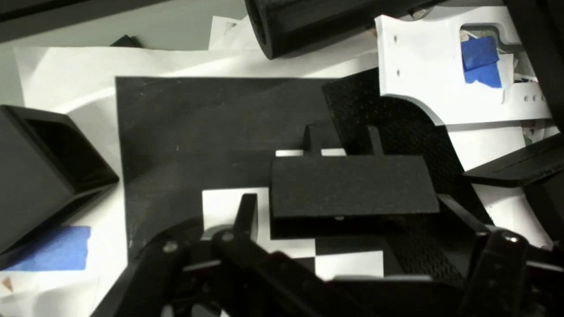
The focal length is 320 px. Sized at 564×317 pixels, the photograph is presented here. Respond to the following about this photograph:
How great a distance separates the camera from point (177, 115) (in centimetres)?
17.6

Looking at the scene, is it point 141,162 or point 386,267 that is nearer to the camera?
point 141,162

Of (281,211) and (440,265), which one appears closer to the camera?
(281,211)

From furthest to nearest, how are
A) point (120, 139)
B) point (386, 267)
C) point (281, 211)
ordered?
point (386, 267), point (120, 139), point (281, 211)

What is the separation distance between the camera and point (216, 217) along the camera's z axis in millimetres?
181

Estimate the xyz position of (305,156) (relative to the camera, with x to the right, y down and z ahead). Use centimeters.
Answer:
(1.1, -0.2, 15.3)

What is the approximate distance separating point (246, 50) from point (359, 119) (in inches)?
3.01

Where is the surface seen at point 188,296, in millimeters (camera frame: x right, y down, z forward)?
(-33, 47, 112)

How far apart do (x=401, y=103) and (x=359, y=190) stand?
7.4cm

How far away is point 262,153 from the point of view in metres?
0.18

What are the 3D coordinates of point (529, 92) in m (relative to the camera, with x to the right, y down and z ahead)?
(0.151, -0.042, 0.199)

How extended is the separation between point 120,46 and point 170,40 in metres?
0.03

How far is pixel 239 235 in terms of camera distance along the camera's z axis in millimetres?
117

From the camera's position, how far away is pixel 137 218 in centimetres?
17.5

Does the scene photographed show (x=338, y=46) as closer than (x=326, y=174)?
No

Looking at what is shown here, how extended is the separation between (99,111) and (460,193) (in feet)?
0.70

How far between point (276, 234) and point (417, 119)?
11.0cm

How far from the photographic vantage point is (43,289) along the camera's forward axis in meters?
0.17

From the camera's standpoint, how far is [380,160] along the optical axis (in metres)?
0.16

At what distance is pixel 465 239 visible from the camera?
0.13m

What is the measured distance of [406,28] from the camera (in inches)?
6.80

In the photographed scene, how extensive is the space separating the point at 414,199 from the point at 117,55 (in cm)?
16.7

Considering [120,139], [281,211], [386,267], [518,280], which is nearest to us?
[518,280]
